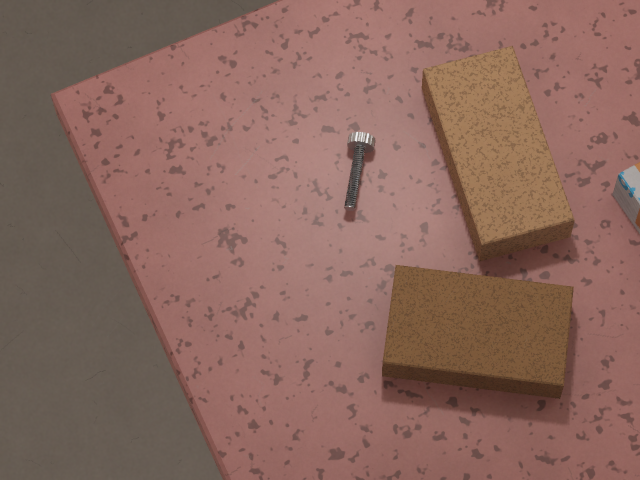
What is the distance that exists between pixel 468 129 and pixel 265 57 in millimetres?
122

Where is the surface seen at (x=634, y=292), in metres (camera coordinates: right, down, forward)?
(0.160, 0.027, 1.062)

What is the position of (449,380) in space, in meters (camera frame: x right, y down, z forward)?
(0.064, 0.070, 1.038)

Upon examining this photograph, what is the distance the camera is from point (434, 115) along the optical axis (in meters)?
1.089

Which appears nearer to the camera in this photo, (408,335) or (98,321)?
(408,335)

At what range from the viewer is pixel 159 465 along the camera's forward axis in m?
1.831

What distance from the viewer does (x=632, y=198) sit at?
105.6 cm

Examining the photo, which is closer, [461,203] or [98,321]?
[461,203]

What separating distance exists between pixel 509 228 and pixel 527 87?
0.080 meters

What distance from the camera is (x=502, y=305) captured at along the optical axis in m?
1.037

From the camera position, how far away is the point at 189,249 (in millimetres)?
1075

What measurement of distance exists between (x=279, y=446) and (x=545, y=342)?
5.56 inches

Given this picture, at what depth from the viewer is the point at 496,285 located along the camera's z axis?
1.041 meters

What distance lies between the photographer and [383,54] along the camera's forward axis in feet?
3.661

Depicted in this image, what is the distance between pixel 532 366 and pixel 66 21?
106.9cm

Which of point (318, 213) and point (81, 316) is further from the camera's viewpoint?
point (81, 316)

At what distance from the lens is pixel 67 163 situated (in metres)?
1.943

